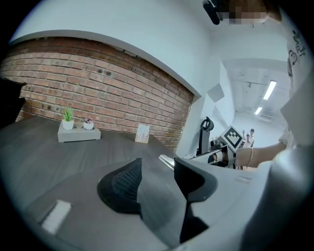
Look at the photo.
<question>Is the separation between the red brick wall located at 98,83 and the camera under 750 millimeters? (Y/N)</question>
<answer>Y</answer>
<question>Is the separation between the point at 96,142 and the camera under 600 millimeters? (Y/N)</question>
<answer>Y</answer>
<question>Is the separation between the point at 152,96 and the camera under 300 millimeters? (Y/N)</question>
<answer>N</answer>
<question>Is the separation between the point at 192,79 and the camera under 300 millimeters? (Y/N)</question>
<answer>N</answer>
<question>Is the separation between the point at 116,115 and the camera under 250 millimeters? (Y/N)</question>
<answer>N</answer>
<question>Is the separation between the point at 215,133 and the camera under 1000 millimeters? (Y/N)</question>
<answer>N</answer>
